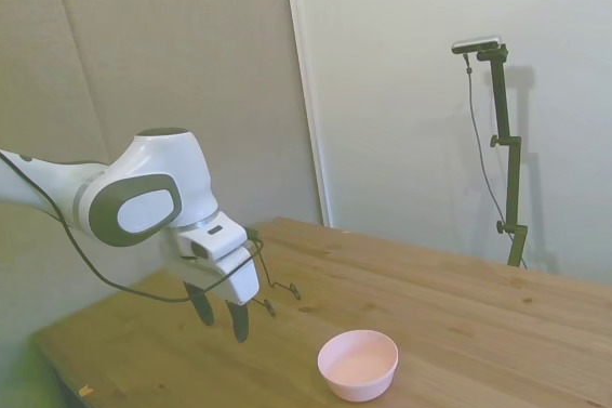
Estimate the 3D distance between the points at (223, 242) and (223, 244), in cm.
0.2
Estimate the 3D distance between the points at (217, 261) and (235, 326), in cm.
13.5
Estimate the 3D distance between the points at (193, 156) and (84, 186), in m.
0.133
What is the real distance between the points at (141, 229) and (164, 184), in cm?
6.2
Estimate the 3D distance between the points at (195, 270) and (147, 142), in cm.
21.5
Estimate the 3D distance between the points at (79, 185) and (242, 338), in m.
0.330
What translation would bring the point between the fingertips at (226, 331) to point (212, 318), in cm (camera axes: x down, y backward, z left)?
-1.3, -2.5, 3.1
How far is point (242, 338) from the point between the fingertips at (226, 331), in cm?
4.9
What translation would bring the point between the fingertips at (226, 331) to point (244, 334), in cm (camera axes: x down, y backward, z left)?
-0.7, 3.2, -3.8
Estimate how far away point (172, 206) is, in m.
0.550
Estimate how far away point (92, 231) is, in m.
0.510
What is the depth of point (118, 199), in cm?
50.0
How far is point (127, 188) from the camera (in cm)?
50.8
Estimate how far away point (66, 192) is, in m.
0.548
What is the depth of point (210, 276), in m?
0.628
